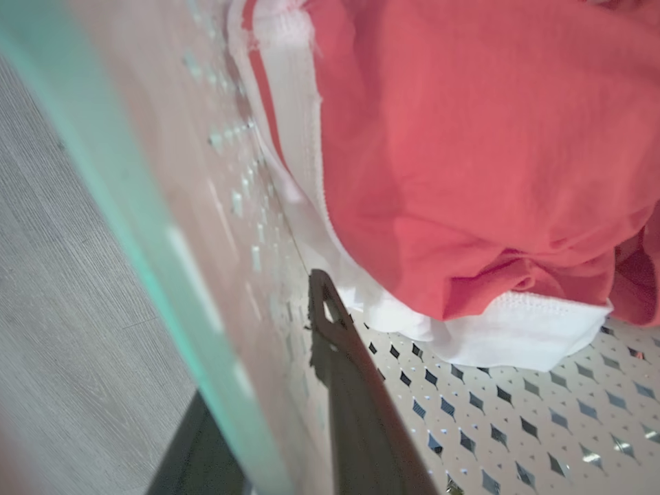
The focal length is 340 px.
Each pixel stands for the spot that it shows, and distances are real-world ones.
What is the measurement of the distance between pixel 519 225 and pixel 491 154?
3.1 cm

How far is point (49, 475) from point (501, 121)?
0.801 m

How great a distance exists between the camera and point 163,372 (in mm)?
468

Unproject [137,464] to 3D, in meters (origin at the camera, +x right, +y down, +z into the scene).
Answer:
(-0.322, 0.366, 0.537)

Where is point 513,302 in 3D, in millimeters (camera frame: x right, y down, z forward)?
(83, 25, 159)

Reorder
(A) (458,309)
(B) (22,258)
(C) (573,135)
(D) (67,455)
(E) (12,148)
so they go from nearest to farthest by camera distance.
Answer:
(C) (573,135) < (A) (458,309) < (E) (12,148) < (B) (22,258) < (D) (67,455)

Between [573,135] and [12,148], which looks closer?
[573,135]

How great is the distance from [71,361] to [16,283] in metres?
0.132

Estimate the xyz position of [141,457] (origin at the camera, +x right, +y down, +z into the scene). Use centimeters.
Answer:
(-31.2, 35.0, 53.2)

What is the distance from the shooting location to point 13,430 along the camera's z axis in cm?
47.1

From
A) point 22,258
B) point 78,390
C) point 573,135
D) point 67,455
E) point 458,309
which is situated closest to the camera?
point 573,135

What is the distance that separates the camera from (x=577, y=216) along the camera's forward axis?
0.444 feet

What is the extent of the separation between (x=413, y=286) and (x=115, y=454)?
2.076 ft

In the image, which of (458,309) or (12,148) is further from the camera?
(12,148)

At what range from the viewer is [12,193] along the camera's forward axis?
33.9 centimetres

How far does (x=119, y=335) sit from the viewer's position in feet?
1.414

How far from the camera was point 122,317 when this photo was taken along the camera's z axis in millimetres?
422

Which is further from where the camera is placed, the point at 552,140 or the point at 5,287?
the point at 5,287

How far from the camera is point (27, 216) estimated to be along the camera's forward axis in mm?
351

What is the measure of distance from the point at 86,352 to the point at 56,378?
7.2 centimetres

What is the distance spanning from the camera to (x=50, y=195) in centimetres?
34.7

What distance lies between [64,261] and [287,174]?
0.398 meters

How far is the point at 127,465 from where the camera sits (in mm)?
535
